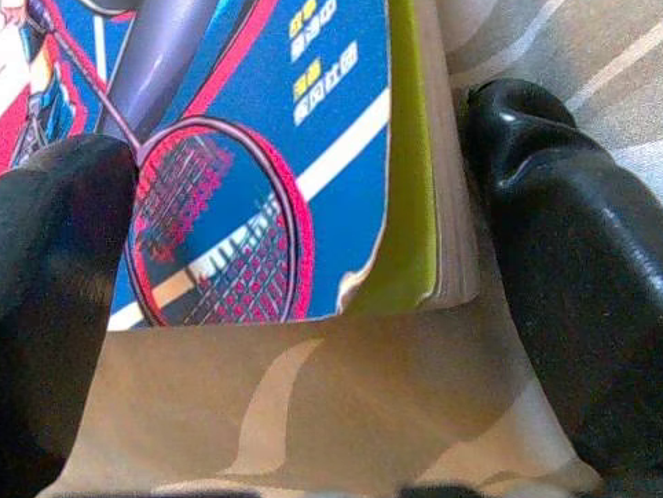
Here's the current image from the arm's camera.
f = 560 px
Question: Please tell me whether the racket @ (215, 229) or the spot at pixel (623, 442) is farther from the camera. Reply in plain English.
Answer: As for the racket @ (215, 229) and the spot at pixel (623, 442), the farther away is the racket @ (215, 229).

Question: Going by depth from the camera, is the spot at pixel (570, 432) the nearer one relative to the spot at pixel (486, 351)?
Answer: yep

Question: What's the z-distance of the spot at pixel (193, 230) from the camera? Measure in m. Reply in plain English.
Answer: The spot at pixel (193, 230) appears at a camera distance of 0.099 m.

Question: distance from camera to the spot at pixel (311, 81)? Measure in m. Reply in plain English.
Answer: The spot at pixel (311, 81) has a depth from the camera of 0.083 m.

Question: The spot at pixel (553, 185) and the spot at pixel (172, 323): which is further from the camera? Reply in plain English.
Answer: As for the spot at pixel (553, 185) and the spot at pixel (172, 323), the farther away is the spot at pixel (172, 323).

Question: Taking depth into account, what's the distance between the racket @ (215, 229) and the spot at pixel (623, 442)? Measure in m. Reply in plain English.
Answer: The actual distance between the racket @ (215, 229) and the spot at pixel (623, 442) is close to 0.067 m.

